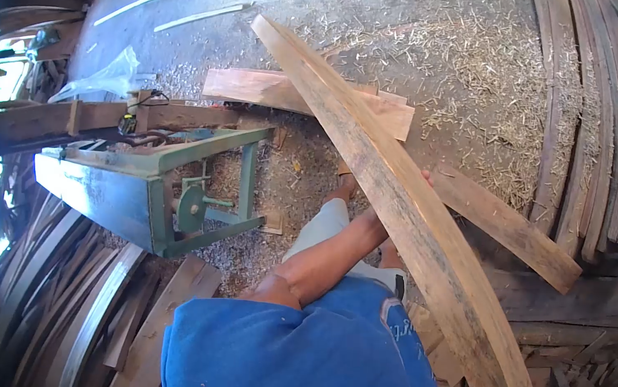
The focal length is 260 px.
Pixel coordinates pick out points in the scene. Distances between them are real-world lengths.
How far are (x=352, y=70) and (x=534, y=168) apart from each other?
1036 mm

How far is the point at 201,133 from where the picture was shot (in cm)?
114.8

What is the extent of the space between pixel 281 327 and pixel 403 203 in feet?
0.719

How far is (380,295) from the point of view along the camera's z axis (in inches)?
14.35

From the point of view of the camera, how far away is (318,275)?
1.217 ft

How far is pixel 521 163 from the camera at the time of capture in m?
0.920

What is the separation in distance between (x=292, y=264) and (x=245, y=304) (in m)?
0.198

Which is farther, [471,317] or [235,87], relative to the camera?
[235,87]

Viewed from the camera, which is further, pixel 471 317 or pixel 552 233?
pixel 552 233

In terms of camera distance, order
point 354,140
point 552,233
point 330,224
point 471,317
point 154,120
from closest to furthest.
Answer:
point 471,317, point 354,140, point 330,224, point 154,120, point 552,233

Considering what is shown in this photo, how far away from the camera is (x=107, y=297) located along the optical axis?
1.111 meters

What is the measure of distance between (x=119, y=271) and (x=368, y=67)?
6.178ft

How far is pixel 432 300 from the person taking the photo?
0.894 ft

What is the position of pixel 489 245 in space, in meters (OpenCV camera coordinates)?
(0.956, 0.257, 1.090)

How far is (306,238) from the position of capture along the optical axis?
2.114ft

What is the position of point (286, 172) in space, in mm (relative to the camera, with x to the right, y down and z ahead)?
(-111, -106, 1281)

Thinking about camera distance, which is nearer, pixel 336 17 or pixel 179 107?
pixel 179 107

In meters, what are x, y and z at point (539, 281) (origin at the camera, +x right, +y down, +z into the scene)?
(1.318, 0.471, 0.943)

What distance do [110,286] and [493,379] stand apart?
6.035 ft

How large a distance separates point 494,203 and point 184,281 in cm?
174.9

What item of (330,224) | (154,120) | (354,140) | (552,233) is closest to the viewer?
(354,140)

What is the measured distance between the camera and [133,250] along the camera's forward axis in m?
1.447

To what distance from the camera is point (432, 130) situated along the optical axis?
1040 millimetres
